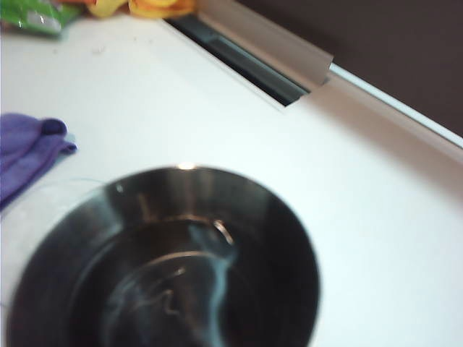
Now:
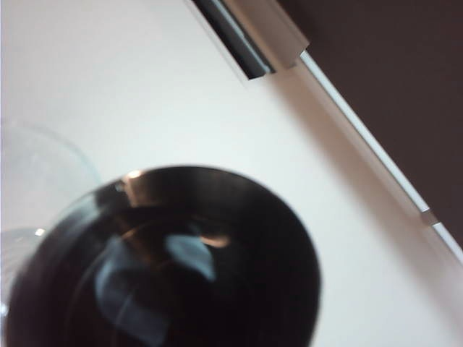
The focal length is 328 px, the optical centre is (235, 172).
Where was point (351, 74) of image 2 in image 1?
[384, 68]
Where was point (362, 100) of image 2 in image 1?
[404, 89]
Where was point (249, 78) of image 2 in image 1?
[285, 105]
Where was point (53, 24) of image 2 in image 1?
[118, 116]
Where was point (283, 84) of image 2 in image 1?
[321, 100]
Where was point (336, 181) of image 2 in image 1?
[401, 175]
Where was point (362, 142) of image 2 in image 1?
[422, 129]
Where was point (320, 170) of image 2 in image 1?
[380, 169]
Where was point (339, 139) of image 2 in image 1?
[394, 133]
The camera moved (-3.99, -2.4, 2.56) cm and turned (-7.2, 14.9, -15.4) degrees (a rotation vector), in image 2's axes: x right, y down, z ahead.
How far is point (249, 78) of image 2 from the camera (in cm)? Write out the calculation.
In image 1: (285, 105)
Lens distortion: small
Corrected for the turn = (285, 105) rotated by (7.2, -14.9, 15.4) degrees = (222, 67)
Disparity in x = 222 − 249 = -27 px
Pixels from centre = 222 − 235 = -13 px
Depth = (focal length × move right − pixels from centre × move ahead) ÷ disparity = (328 × (-3.99) − (-13) × 2.56) ÷ (-27) = (-1308.72 − (-33.28)) ÷ (-27) = -1275.44 ÷ (-27) = 47.2 cm
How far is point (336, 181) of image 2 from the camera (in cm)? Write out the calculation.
In image 1: (401, 175)
Lens distortion: small
Corrected for the turn = (401, 175) rotated by (7.2, -14.9, 15.4) degrees = (304, 165)
Disparity in x = 304 − 336 = -32 px
Pixels from centre = 304 − 235 = 69 px
Depth = (focal length × move right − pixels from centre × move ahead) ÷ disparity = (328 × (-3.99) − 69 × 2.56) ÷ (-32) = (-1308.72 − 176.64) ÷ (-32) = -1485.36 ÷ (-32) = 46.4 cm
